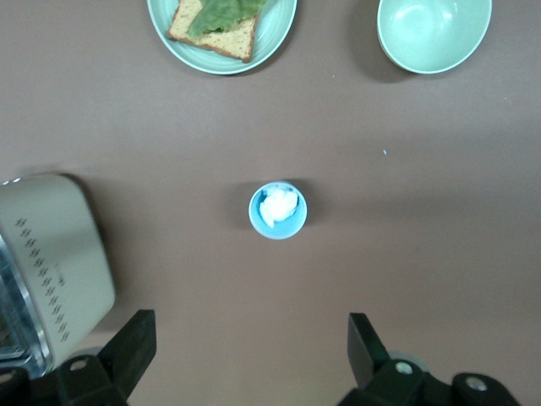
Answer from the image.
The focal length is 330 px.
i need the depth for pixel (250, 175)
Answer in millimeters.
about 508 mm
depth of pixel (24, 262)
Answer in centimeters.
about 38.2 cm
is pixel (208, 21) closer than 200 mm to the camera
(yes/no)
no
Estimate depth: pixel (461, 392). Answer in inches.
about 3.7 in
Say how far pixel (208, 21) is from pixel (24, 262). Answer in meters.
about 0.372 m
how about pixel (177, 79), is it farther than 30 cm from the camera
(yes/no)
yes
